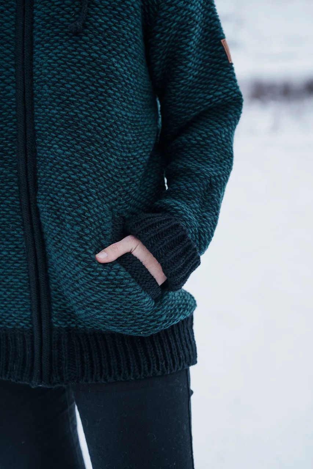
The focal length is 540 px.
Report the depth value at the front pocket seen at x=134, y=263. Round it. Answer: 73 cm
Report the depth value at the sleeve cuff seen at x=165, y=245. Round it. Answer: 74 cm
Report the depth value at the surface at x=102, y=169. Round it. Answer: 72 cm
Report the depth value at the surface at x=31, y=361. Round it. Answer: 76 cm
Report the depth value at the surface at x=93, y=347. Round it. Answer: 76 cm
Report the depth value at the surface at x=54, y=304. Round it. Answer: 75 cm
